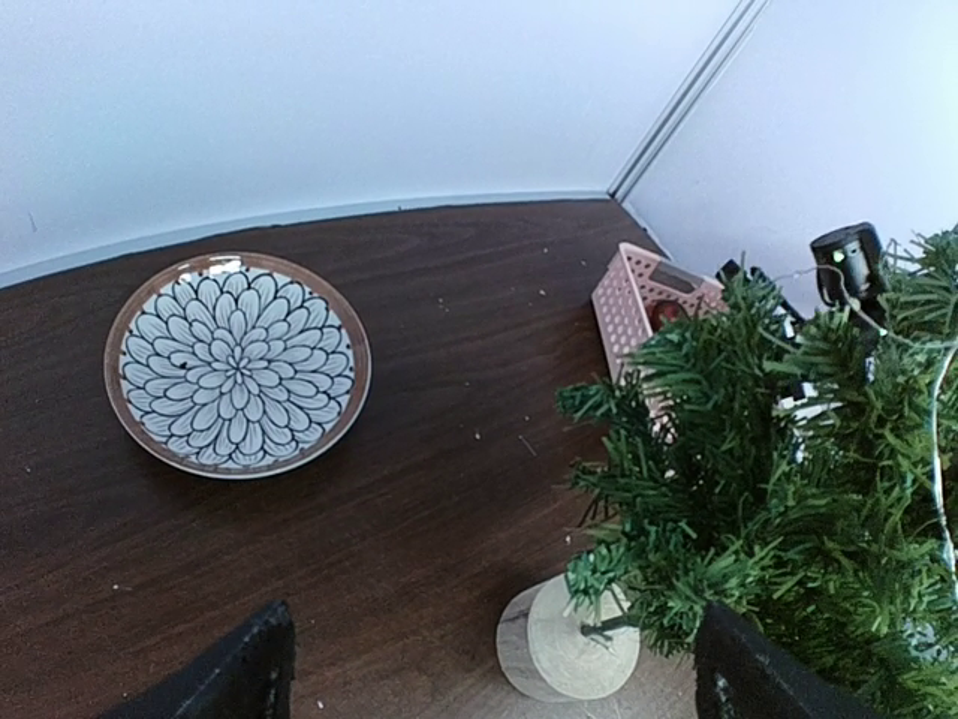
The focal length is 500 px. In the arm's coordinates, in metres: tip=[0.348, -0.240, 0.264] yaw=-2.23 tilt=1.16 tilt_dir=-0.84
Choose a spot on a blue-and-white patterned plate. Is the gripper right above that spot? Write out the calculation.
Blue-and-white patterned plate: pixel (237, 358)
Going straight down, the gripper lands at: (343, 690)
Offset right in the image ≈ -0.126 m
Offset up in the image ≈ 0.223 m
Image right, in the arm's axes = (cos(yaw), sin(yaw)) = (cos(-2.23), sin(-2.23)) = (-0.612, -0.790)
Image up, in the arm's axes = (-sin(yaw), cos(yaw)) = (0.790, -0.612)
Move = offset right × image right + offset up × image up = -0.126 × (-0.612, -0.790) + 0.223 × (0.790, -0.612) = (0.253, -0.037) m
Goal = tip + move = (0.348, -0.240) + (0.253, -0.037) = (0.601, -0.277) m
Distance to move = √(0.253² + (-0.037)²) = 0.256 m
Lined up (within 0.02 m)? 0.256 ≥ 0.02, so no
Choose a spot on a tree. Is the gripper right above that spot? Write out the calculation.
Tree: pixel (794, 516)
Going straight down, the gripper lands at: (343, 690)
Offset right in the image ≈ 0.087 m
Offset up in the image ≈ 0.031 m
Image right, in the arm's axes = (cos(yaw), sin(yaw)) = (cos(-2.23), sin(-2.23)) = (-0.612, -0.790)
Image up, in the arm's axes = (-sin(yaw), cos(yaw)) = (0.790, -0.612)
Move = offset right × image right + offset up × image up = 0.087 × (-0.612, -0.790) + 0.031 × (0.790, -0.612) = (-0.029, -0.088) m
Goal = tip + move = (0.348, -0.240) + (-0.029, -0.088) = (0.319, -0.328) m
Distance to move = √((-0.029)² + (-0.088)²) = 0.093 m
Lined up (within 0.02 m)? 0.093 ≥ 0.02, so no
